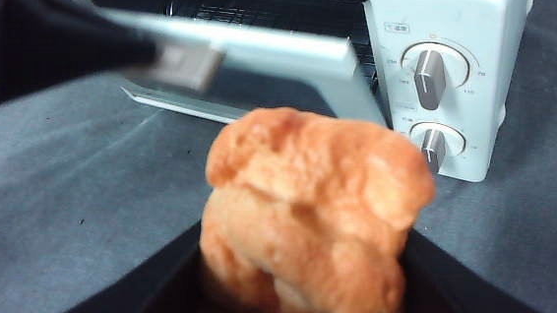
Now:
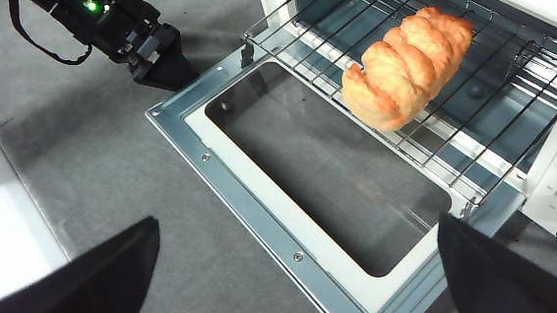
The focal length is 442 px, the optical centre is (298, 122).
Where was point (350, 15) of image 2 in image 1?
hidden
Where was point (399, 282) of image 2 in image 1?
hidden
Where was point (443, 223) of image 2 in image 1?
on the gripper
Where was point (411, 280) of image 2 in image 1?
hidden
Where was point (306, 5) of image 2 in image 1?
hidden
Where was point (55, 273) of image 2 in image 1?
on the gripper
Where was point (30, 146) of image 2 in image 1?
out of view
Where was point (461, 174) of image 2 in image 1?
hidden
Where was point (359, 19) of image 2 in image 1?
hidden
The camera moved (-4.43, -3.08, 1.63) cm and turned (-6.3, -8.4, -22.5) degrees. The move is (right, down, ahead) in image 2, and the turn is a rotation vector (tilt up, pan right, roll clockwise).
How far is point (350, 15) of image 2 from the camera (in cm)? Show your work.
In image 1: hidden, so can't triangulate
Estimated depth: about 47.1 cm
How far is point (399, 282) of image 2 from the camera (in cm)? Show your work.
In image 1: hidden, so can't triangulate
Estimated depth: about 33.1 cm
